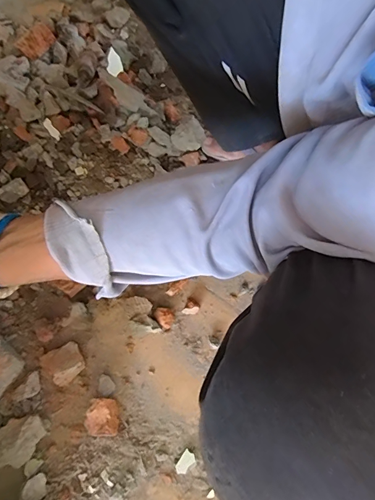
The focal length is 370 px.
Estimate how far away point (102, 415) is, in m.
0.44
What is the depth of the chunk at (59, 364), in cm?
48.5
